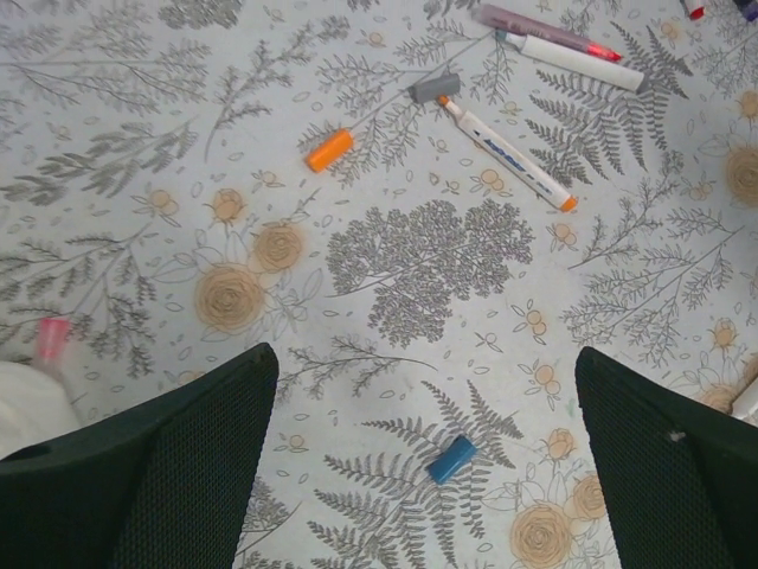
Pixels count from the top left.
**Question:** How far left or right should I steer the arm to line up with the white cloth at (x=2, y=409) in centimeters?
**Answer:** 20 cm to the left

**Question:** Which one are the fingertips closer to: the orange cap at (x=338, y=145) or the purple pen at (x=539, y=30)?
**Answer:** the orange cap

**Question:** How far is it from the fingertips to the blue cap at (x=460, y=453) in centimeters?
**Answer:** about 17 cm

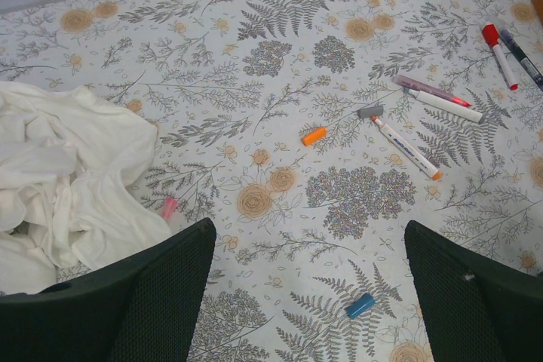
**Question:** How far left or right should I steer the arm to line up with the blue cap at (x=364, y=303) in centimeters?
**Answer:** 5 cm to the right

**Question:** Which one are the fingertips closer to: the white cloth at (x=75, y=143) or the orange cap at (x=317, y=133)?
**Answer:** the orange cap

**Question:** How far is it from the fingertips to the purple pen at (x=402, y=79) in centimeters?
**Answer:** about 34 cm

